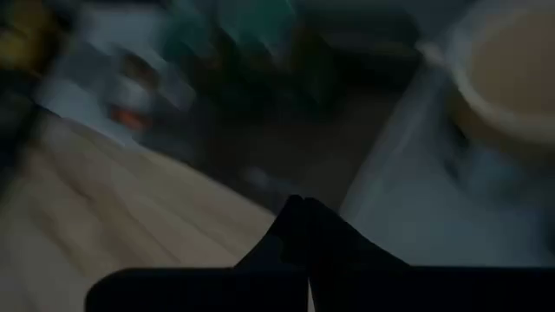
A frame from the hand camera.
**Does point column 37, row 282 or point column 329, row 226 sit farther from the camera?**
point column 37, row 282

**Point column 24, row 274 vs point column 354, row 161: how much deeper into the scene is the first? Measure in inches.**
approximately 7.0 inches

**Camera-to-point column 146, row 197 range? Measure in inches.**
approximately 13.8 inches

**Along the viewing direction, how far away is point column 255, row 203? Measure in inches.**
approximately 10.7 inches

